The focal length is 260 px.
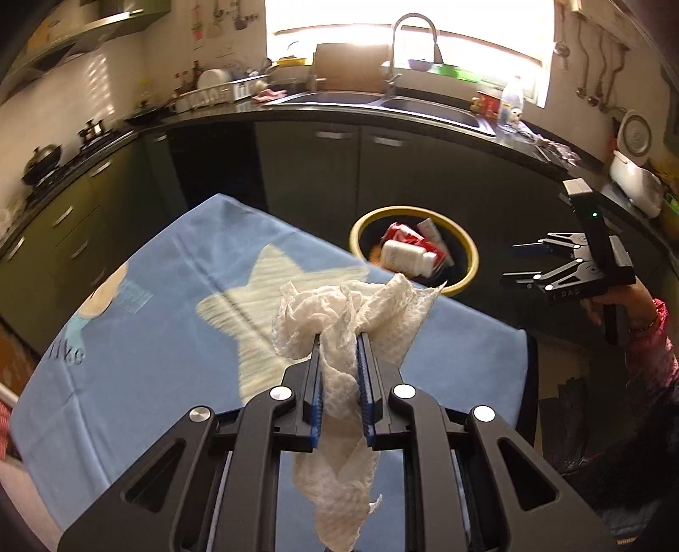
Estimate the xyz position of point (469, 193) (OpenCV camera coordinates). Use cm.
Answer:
(39.9, -26.1, 68.4)

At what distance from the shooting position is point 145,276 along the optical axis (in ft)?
1.016

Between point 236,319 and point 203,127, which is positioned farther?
point 203,127

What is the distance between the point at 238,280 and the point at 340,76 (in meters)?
1.149

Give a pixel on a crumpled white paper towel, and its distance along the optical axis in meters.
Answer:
(339, 310), 0.126 meters

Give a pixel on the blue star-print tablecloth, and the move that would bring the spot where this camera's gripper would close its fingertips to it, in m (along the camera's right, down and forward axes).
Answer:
(161,340), offset (-0.210, 0.037, 0.126)

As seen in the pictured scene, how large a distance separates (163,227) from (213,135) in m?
0.870

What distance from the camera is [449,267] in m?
0.492

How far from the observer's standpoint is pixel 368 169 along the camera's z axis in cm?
77.1

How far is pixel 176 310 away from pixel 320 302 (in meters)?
0.253

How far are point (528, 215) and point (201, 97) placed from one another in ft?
5.094

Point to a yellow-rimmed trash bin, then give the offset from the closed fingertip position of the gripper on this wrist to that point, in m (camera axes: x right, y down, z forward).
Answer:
(462, 242), offset (0.241, -0.106, 0.323)

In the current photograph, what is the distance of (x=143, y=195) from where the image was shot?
3.864 feet

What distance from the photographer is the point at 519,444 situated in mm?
45

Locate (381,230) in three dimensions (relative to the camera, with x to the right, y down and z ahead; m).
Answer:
(0.090, -0.100, 0.516)

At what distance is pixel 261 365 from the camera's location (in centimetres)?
24.4

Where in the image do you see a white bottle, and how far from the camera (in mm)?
[401, 255], 398 mm

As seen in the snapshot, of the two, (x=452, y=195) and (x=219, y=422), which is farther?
(x=452, y=195)

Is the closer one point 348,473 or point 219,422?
point 219,422

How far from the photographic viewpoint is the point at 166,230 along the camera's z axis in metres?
0.358

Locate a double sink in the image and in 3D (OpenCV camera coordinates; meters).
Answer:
(382, 102), at (0.167, -0.650, 0.787)

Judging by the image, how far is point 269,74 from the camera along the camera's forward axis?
3.412 ft

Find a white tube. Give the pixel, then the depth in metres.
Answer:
(430, 229), 0.485 metres
